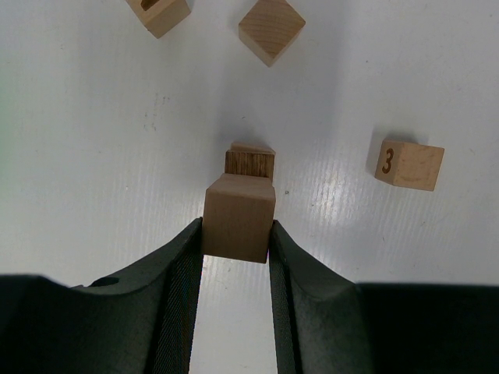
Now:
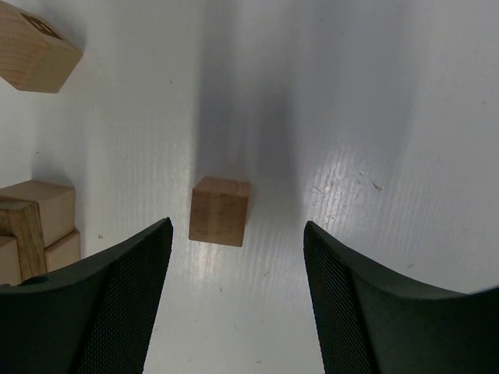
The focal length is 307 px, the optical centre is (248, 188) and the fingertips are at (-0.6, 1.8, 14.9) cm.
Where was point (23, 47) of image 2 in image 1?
[285, 24]
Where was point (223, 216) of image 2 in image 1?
[423, 165]
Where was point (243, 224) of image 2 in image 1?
[437, 171]
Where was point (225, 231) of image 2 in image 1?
[424, 177]
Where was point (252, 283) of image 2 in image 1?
[410, 232]
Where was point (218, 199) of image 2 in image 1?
[422, 150]
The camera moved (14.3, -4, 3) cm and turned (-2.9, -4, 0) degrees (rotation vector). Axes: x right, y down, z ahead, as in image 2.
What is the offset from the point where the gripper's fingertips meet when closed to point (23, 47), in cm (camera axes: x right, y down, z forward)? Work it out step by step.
Same point in image 1: (285, 24)
Lens distortion: small
With the camera's turn undone = (285, 24) rotated by (2.9, 4, 0) degrees = (308, 1)
Disparity in x = 308 - 23 = 285 px
Pixels from centre = 308 - 248 = 60 px
Depth = (focal length * move right - pixels from centre * move ahead) / disparity = (307 * 14.3 - 60 * 3) / 285 = (4390.1 - 180) / 285 = 4210.1 / 285 = 14.8 cm
Right of the camera ~ -11.0 cm
Down from the camera ~ -6.9 cm
Offset = (right, down, depth) - fingertips = (-11.0, -6.9, 14.8) - (-0.6, 1.8, 14.9) = (-10.4, -8.7, -0.1) cm
Would the fingertips close on that exact spot? no
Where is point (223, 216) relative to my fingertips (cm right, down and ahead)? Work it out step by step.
Same point in image 1: (423, 165)
Lens distortion: small
With the camera's turn undone = (423, 165) rotated by (2.9, 4, 0) degrees = (454, 148)
Disparity in x = 454 - 223 = 231 px
Pixels from centre = 454 - 248 = 206 px
Depth = (focal length * move right - pixels from centre * move ahead) / disparity = (307 * 14.3 - 206 * 3) / 231 = (4390.1 - 618) / 231 = 3772.1 / 231 = 16.3 cm
Right of the camera = (x - centre x) * depth / focal length = (223 - 248) * 16.3 / 307 = -1.3 cm
Down from the camera = (y - centre y) * depth / focal length = (216 - 188) * 16.3 / 307 = 1.5 cm
Offset = (right, down, depth) - fingertips = (-1.3, 1.5, 16.3) - (-0.6, 1.8, 14.9) = (-0.7, -0.3, 1.4) cm
Would the fingertips close on that exact spot? maybe
